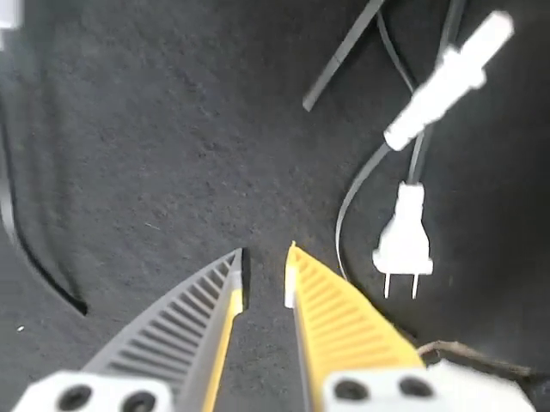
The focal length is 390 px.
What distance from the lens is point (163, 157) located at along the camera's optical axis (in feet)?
0.553

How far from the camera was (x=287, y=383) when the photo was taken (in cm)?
22.1

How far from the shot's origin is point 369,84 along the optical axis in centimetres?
15.4

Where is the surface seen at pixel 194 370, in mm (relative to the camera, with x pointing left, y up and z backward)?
(15, -35, -81)

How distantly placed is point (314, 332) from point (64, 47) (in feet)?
0.461

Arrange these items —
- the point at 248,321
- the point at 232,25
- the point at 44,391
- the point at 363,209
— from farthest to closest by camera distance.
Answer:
the point at 248,321 → the point at 363,209 → the point at 232,25 → the point at 44,391

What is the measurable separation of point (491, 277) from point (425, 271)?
3.2 cm

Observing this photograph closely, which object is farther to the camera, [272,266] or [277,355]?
[277,355]

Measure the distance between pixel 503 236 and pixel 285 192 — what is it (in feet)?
0.336

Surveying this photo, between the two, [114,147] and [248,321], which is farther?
[248,321]

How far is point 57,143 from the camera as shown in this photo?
0.167 m

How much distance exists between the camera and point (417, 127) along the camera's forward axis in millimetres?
161

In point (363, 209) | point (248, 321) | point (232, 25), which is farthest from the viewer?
point (248, 321)

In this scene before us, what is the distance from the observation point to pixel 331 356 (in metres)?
0.085

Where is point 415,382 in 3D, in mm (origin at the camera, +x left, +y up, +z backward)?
(-28, -34, -74)

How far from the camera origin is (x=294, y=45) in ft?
0.491

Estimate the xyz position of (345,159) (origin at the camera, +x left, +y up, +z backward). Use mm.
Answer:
(-34, 18, -167)

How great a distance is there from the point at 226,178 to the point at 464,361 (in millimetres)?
162

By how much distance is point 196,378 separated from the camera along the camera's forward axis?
82 mm

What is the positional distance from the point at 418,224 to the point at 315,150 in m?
0.059

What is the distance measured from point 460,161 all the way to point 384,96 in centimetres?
4.5

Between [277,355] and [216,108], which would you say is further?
[277,355]

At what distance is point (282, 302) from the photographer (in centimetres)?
19.8
